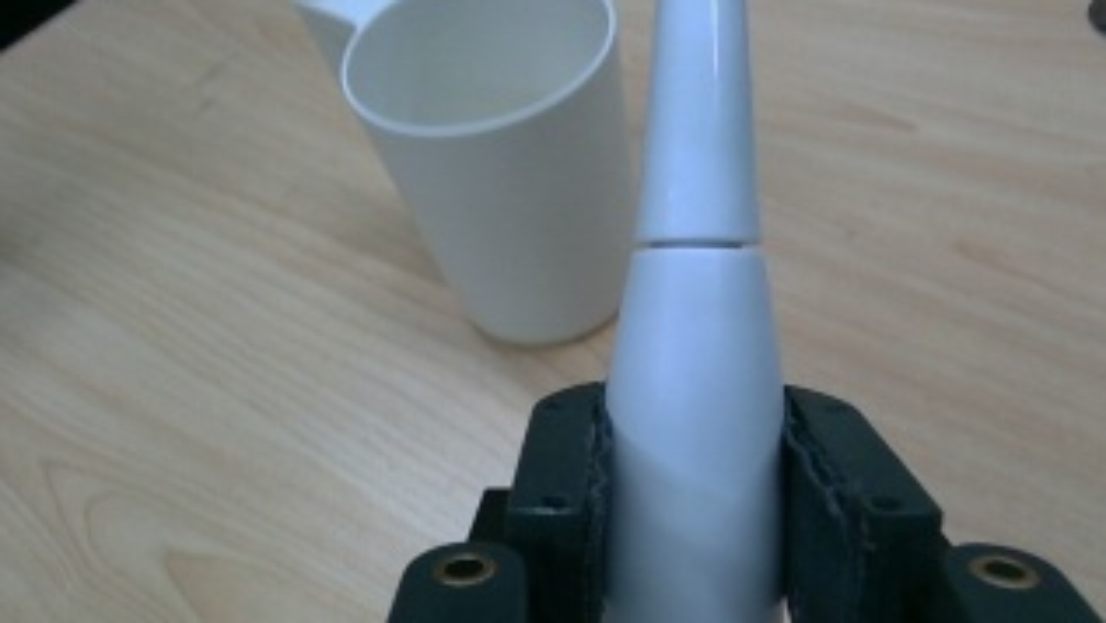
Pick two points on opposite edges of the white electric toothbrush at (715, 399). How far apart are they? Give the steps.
Actual size ≈ 2.1 cm
Edge pixels: (606, 397), (781, 401)
Apparent size = √((781 − 606)² + (401 − 397)²) = 175 px
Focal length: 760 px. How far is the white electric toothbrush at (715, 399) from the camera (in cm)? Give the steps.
Depth = focal length × actual size ÷ apparent size = 760 × 2.1 ÷ 175 = 9.1 cm
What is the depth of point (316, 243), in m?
0.314
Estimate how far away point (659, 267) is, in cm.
8.9
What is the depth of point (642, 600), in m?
0.090
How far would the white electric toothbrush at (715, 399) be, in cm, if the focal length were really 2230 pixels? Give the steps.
Depth = focal length × actual size ÷ apparent size = 2230 × 2.1 ÷ 175 = 26.8 cm
